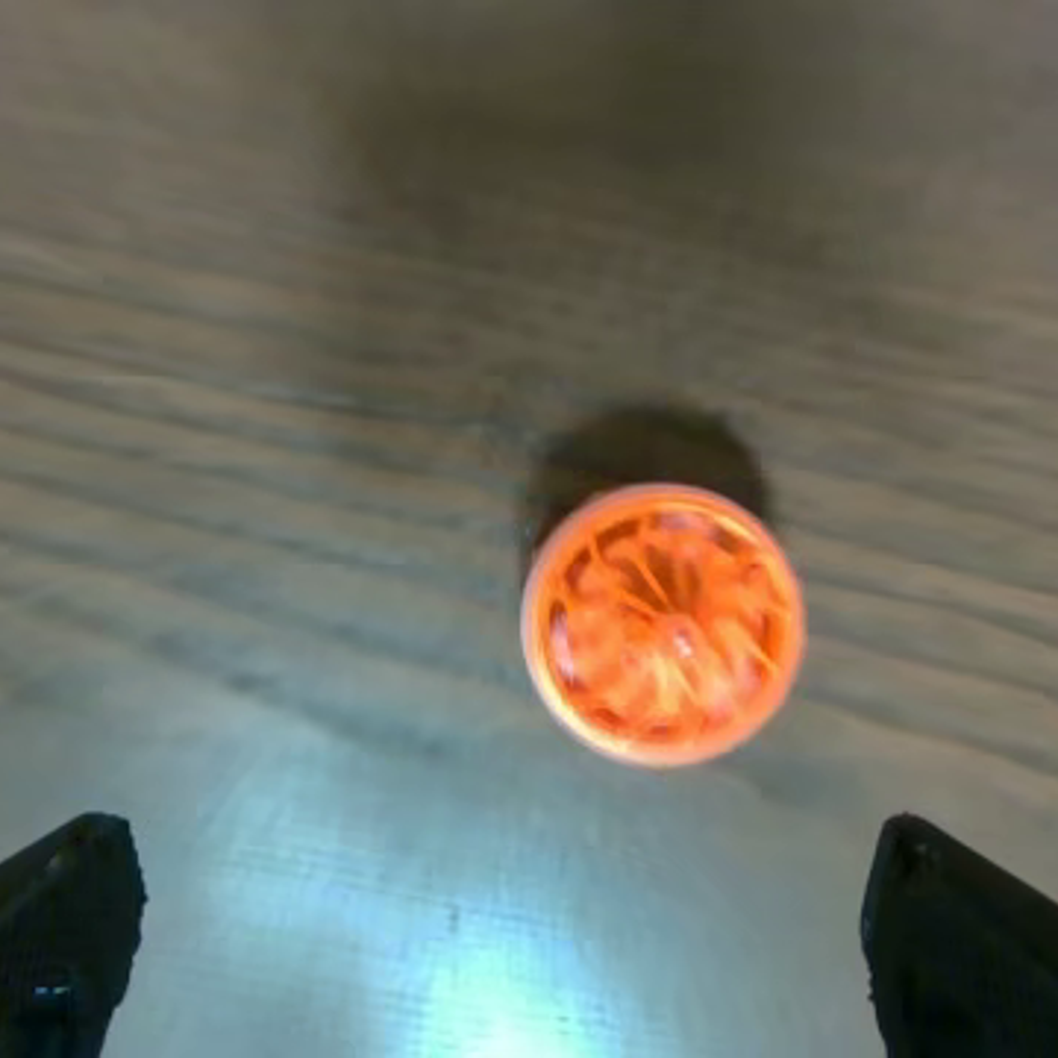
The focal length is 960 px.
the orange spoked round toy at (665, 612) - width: 0.051 m
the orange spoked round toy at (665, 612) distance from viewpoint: 0.172 m
